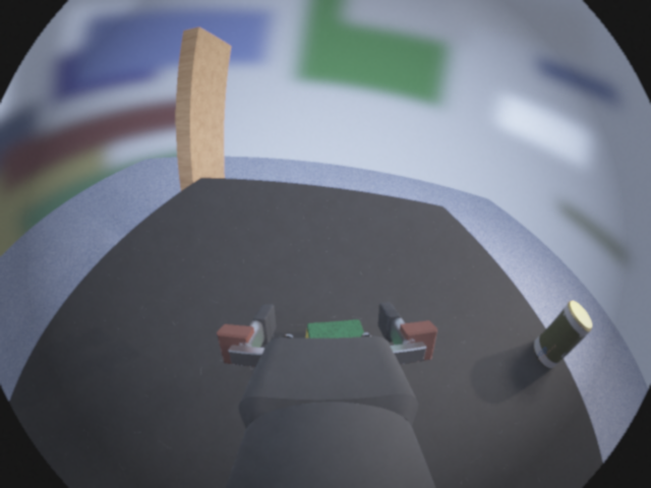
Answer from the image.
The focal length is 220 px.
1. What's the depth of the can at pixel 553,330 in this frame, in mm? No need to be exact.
approx. 207 mm
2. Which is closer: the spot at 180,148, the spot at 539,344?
the spot at 539,344
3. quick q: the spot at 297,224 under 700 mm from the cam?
yes
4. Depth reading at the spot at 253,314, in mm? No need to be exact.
approx. 278 mm
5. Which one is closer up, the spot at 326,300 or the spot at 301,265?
the spot at 326,300
